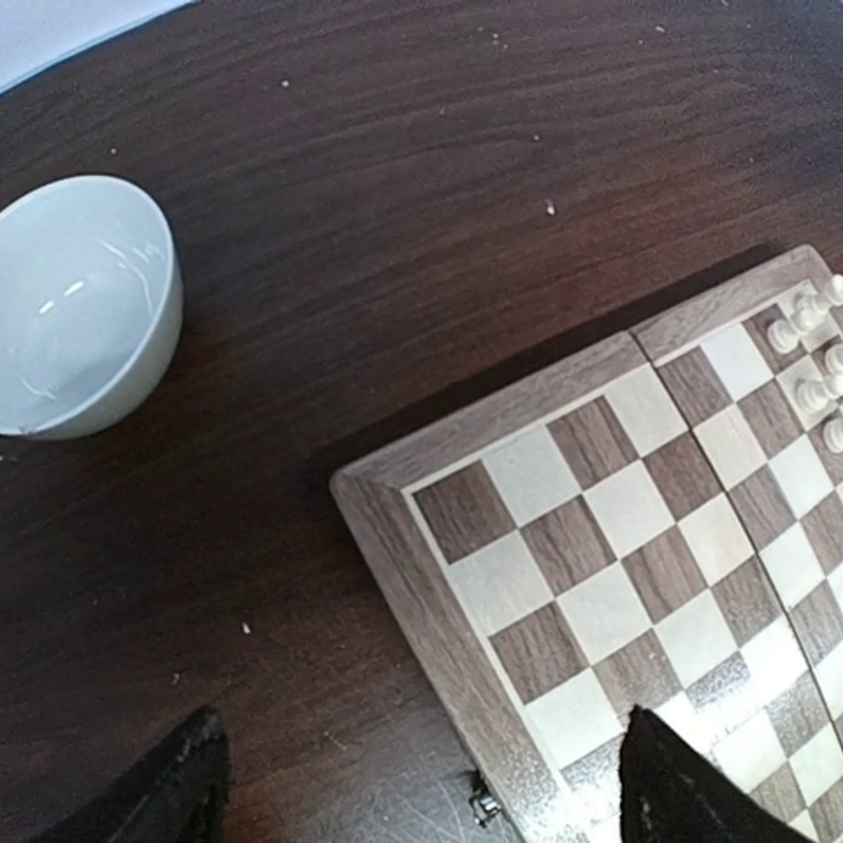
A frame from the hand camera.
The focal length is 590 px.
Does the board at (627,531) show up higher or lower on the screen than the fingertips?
higher
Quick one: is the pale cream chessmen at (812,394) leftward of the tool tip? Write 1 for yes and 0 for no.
0
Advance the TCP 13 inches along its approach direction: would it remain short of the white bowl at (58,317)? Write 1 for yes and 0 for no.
0
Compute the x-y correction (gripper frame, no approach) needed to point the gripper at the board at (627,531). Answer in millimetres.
right: 80 millimetres, then down: 39 millimetres
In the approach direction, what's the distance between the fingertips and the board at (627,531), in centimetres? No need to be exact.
13 centimetres
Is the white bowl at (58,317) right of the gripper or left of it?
left
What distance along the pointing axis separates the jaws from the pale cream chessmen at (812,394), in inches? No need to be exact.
6 inches
